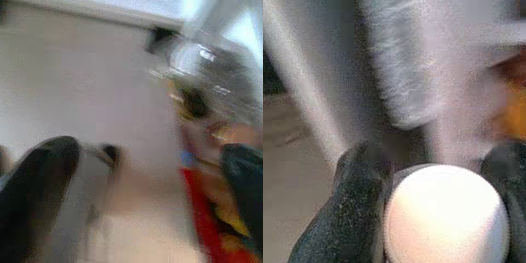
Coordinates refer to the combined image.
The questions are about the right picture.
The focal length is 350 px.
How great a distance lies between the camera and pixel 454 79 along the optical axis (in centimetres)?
33.7

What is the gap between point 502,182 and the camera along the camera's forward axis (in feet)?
0.26

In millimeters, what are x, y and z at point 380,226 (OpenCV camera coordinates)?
(-3, 19, 69)

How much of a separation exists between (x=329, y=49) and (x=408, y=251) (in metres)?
0.39

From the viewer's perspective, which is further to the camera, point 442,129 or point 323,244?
point 442,129

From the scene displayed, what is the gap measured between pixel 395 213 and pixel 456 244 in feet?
0.05

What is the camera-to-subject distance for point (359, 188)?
7.5 cm

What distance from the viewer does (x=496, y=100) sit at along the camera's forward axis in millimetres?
523

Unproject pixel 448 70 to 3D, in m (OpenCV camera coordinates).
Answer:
(0.049, -0.055, 0.318)

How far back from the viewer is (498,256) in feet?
0.23

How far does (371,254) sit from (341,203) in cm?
1.3

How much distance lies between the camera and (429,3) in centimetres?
27.3

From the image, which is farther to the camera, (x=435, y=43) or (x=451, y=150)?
(x=451, y=150)

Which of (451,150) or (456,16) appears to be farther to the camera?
(451,150)

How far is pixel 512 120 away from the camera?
55.2 centimetres

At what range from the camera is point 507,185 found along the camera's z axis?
77 mm

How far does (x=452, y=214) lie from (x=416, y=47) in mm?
248
